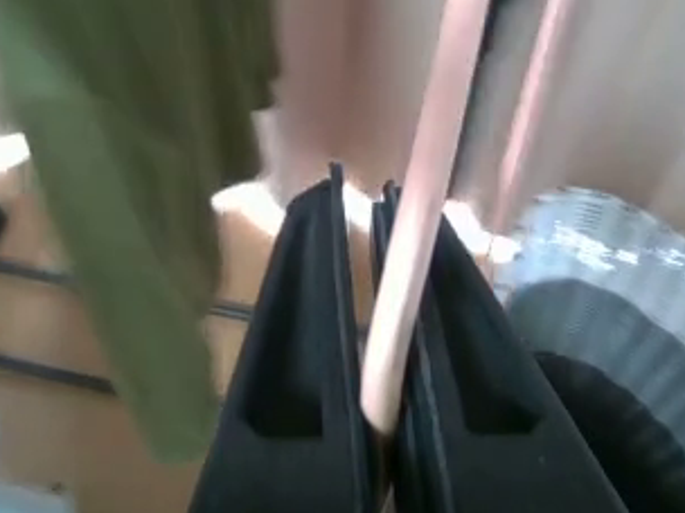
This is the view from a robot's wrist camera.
The camera is separated from the spot at pixel 361,113 by 106.5 cm.
The spot at pixel 654,172 has a depth from the camera of 107.6 cm.
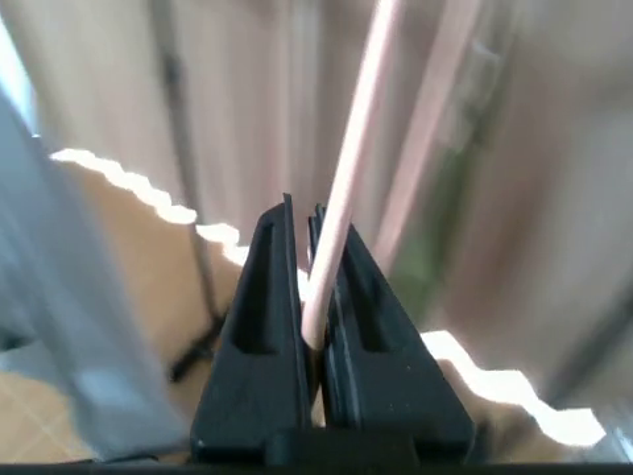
The camera is separated from the spot at pixel 574,169 by 76.2 cm.
The spot at pixel 214,326 has a depth from the camera of 124.4 cm.
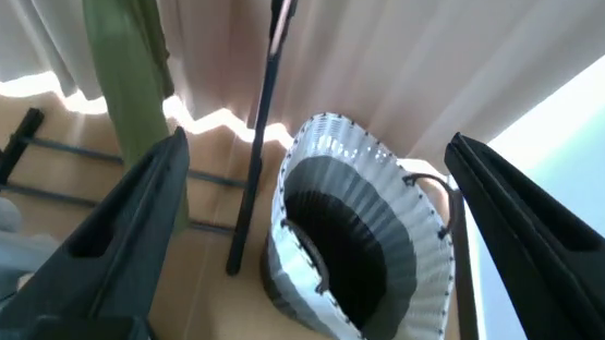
The camera is separated from the spot at pixel 177,73 by 101.2 cm.
The spot at pixel 75,108 has a depth from the camera of 108.9 cm.
